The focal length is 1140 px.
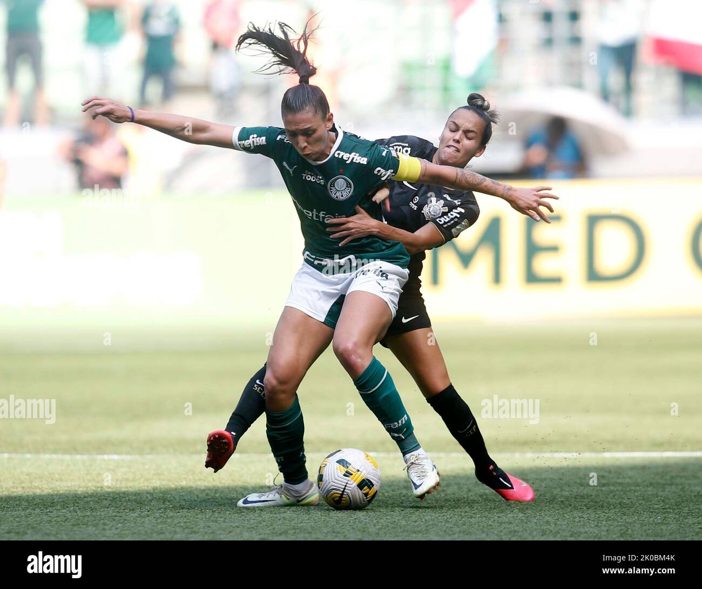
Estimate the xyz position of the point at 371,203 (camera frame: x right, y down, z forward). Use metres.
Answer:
(0.11, -0.46, 5.84)

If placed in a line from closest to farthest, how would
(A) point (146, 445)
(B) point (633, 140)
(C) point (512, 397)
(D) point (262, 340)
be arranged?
1. (A) point (146, 445)
2. (C) point (512, 397)
3. (D) point (262, 340)
4. (B) point (633, 140)

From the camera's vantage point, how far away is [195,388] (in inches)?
424

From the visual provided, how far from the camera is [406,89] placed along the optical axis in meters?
19.8

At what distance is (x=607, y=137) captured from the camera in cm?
1861

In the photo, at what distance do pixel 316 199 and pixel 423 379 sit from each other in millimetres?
1124

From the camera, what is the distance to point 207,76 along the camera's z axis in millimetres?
20609

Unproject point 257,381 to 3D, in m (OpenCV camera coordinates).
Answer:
(-0.48, 0.45, 5.86)

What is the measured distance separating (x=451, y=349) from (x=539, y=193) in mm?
8053

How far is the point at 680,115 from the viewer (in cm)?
2008

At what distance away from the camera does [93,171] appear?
1755cm

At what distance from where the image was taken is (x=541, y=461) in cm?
723

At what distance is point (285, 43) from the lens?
5.83 meters

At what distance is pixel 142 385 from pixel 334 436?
11.0ft

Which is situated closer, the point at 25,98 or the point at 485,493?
the point at 485,493

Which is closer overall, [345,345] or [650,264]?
[345,345]

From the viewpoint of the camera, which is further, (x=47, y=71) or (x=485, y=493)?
(x=47, y=71)

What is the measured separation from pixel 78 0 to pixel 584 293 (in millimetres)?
11431

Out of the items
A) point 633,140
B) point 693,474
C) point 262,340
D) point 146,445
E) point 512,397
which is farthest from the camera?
point 633,140

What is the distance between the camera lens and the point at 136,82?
20031mm

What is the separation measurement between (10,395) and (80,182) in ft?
25.9

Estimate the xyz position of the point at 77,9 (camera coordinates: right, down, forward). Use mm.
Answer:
(-5042, -5251, 21078)
